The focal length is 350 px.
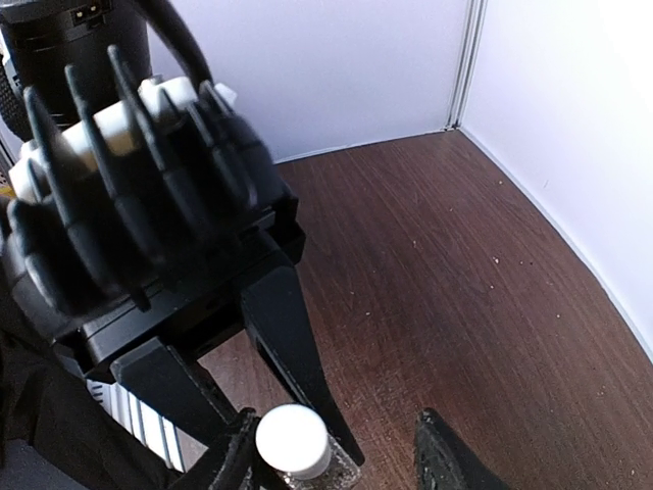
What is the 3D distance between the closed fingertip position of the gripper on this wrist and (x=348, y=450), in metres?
0.018

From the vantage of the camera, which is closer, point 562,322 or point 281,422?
point 281,422

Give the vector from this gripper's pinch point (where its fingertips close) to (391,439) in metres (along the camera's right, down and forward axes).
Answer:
(0.069, 0.176, 0.266)

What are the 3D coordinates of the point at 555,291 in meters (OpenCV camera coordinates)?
(0.369, 0.080, 0.484)

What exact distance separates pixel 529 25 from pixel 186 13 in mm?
620

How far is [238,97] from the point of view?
1.929 ft

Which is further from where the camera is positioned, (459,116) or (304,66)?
(459,116)

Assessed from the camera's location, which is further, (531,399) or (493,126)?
(493,126)

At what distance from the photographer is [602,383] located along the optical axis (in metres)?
0.377

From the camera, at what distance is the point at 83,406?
1.025 feet

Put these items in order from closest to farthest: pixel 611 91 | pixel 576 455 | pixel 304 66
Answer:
1. pixel 576 455
2. pixel 611 91
3. pixel 304 66

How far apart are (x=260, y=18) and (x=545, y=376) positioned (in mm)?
712

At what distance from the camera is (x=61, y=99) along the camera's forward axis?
9.0cm

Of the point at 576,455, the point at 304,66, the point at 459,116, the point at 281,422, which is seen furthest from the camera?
the point at 459,116

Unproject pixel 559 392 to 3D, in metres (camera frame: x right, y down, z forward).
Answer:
(0.317, 0.208, 0.378)

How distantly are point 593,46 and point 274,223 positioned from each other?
2.020 feet

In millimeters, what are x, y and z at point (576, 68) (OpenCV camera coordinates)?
(427, -302, 444)

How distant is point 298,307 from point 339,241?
0.443 meters

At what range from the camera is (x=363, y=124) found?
0.744 meters

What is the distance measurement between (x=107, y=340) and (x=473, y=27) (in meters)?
0.829

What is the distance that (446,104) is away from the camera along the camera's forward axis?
2.584ft

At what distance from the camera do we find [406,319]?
46.1cm

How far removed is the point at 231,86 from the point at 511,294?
0.592 metres

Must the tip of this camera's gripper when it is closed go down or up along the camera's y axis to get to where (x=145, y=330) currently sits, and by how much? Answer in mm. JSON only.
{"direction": "up", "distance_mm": 29}

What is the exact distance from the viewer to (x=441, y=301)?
478 millimetres

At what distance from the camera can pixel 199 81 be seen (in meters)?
0.052

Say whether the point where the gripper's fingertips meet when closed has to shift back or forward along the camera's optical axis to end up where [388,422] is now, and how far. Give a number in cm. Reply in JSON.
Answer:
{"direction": "forward", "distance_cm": 28.0}
